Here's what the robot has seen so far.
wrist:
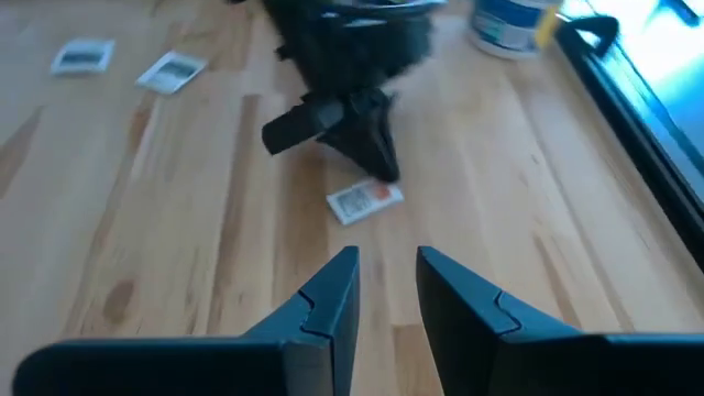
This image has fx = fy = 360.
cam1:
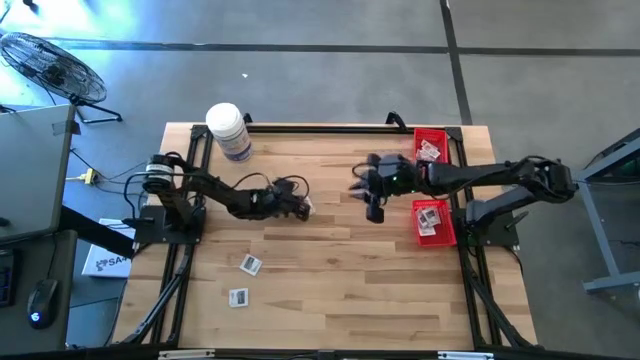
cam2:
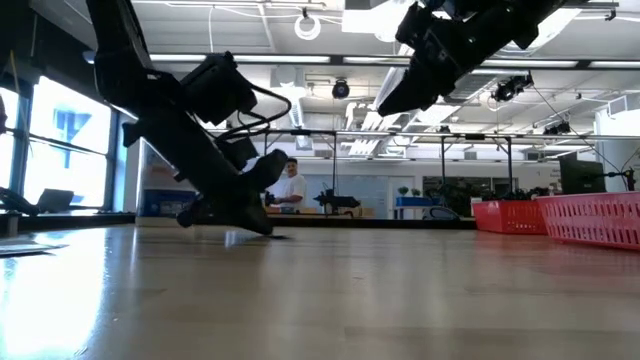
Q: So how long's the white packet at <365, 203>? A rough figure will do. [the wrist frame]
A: 64 millimetres
